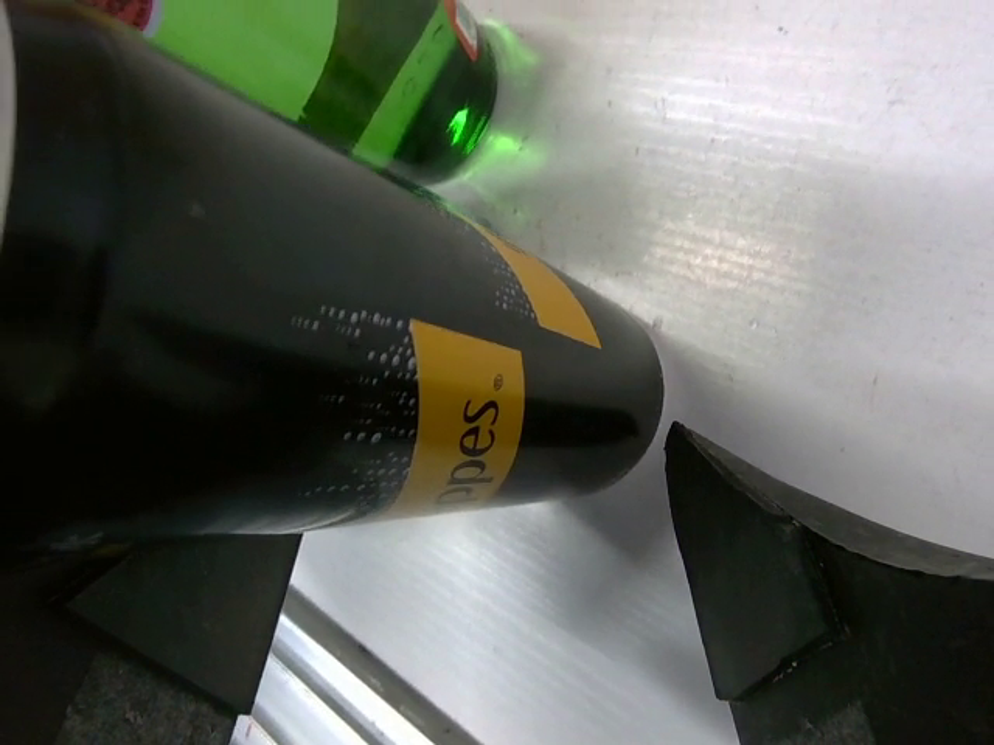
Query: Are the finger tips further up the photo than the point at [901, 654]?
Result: yes
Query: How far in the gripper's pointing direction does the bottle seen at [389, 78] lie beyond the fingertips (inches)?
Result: around 3.4 inches
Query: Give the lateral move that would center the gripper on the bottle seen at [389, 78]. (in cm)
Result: left: 2.8 centimetres
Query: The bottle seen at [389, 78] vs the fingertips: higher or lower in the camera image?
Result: higher
